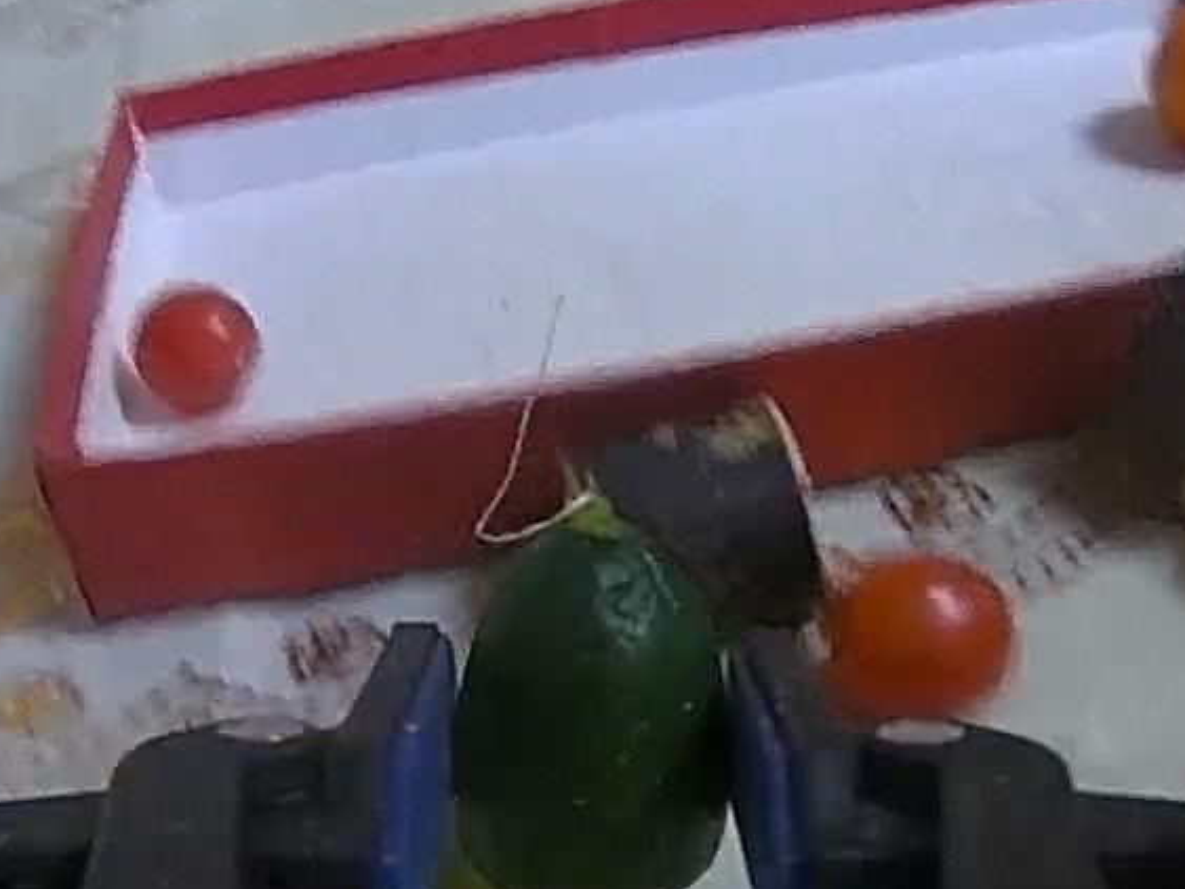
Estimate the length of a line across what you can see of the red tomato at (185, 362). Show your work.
Actual size ≈ 2.6 cm
Edges: (164, 406), (222, 291)
Size in the image = √((222 − 164)² + (406 − 291)²) = 129 px
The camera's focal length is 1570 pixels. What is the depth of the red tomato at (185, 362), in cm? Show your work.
Depth = focal length × actual size ÷ size in the image = 1570 × 2.6 ÷ 129 = 31.6 cm
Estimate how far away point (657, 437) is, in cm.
24.0
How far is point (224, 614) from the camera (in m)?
0.261
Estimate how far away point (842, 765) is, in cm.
10.7
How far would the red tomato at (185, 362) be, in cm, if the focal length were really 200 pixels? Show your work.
Depth = focal length × actual size ÷ size in the image = 200 × 2.6 ÷ 129 = 4.0 cm
